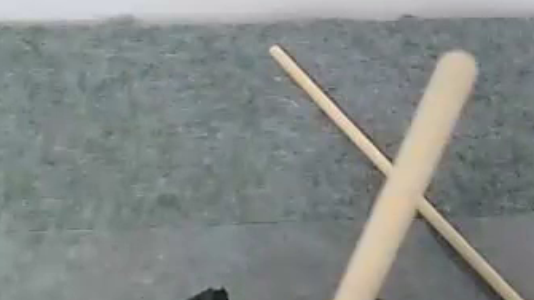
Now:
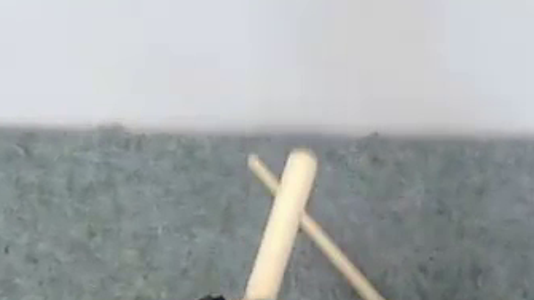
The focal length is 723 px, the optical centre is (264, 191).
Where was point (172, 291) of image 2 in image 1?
[197, 190]
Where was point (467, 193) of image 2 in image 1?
[508, 76]
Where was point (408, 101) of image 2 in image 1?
out of view
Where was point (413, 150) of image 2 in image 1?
[449, 31]
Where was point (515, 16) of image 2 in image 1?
out of view
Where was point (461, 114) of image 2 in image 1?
out of view
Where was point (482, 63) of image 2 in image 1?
out of view
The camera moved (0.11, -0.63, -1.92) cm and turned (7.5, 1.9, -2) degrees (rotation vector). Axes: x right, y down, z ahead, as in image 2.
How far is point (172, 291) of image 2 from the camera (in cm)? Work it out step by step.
Same point in image 1: (197, 190)
Lens distortion: small
Without the rotation = (197, 190) rotated by (-7.5, -1.9, 2) degrees = (170, 283)
Parallax in y = 283 - 291 = -8 px, too small to triangulate
Depth ≈ 33.6 cm
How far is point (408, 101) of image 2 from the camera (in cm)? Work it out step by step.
Same point in image 1: out of view, so can't triangulate
Depth ≈ 38.5 cm
